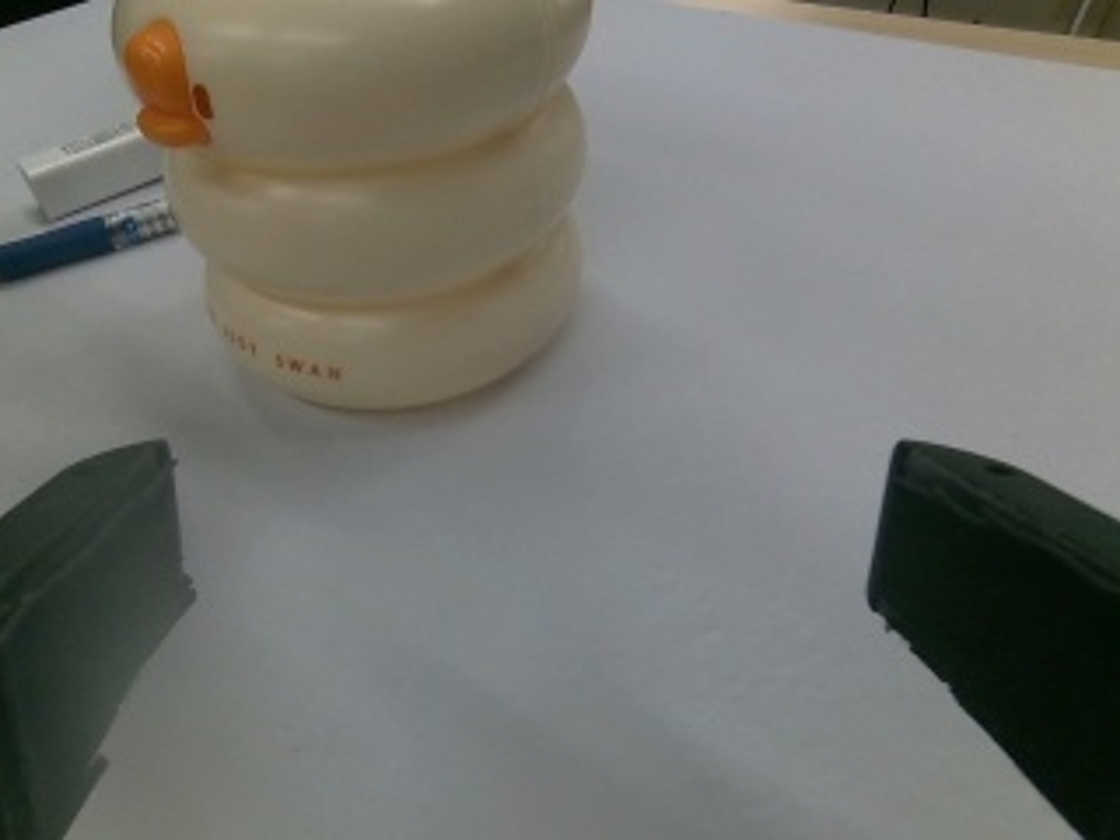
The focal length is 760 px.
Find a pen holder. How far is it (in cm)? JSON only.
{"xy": [365, 127], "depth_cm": 13.7}
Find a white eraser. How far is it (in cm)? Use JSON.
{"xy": [103, 166], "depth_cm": 28.2}
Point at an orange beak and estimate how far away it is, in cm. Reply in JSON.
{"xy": [173, 117], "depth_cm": 14.0}
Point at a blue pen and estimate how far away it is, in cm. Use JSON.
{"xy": [92, 236], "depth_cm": 25.8}
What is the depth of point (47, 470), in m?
0.19
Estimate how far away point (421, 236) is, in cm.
15.5
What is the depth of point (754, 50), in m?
0.35
